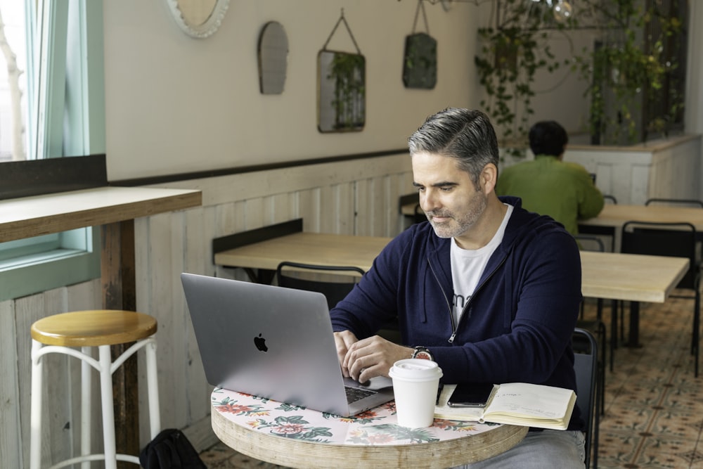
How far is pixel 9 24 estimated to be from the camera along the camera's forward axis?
2.83 meters

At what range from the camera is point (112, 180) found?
3182mm

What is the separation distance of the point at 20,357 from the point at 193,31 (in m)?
1.47

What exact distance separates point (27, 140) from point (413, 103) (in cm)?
313

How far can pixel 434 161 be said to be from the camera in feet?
6.59

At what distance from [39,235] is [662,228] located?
3777 millimetres

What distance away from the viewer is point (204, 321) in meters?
1.78

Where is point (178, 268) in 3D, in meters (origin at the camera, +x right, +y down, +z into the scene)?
(-0.70, 0.14, 3.48)

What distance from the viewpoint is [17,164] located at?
2795 millimetres

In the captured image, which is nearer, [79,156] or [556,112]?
[79,156]

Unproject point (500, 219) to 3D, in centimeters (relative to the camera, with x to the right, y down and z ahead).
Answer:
(37, -4, 213)

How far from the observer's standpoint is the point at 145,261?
3293mm

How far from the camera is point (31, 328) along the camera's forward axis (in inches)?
102

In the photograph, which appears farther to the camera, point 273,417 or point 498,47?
point 498,47

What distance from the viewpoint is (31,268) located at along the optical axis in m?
2.79

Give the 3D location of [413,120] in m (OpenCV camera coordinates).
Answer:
(0.41, -0.74, 5.65)

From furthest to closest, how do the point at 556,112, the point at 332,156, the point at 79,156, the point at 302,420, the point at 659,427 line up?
1. the point at 556,112
2. the point at 332,156
3. the point at 659,427
4. the point at 79,156
5. the point at 302,420

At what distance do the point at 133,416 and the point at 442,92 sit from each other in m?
3.71

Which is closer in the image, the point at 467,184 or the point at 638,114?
the point at 467,184

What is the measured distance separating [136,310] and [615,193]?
4179 mm

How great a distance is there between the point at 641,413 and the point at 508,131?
3037mm

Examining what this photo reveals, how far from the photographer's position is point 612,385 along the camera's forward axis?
4.43 meters

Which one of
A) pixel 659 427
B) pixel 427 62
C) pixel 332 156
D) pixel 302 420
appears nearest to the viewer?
pixel 302 420
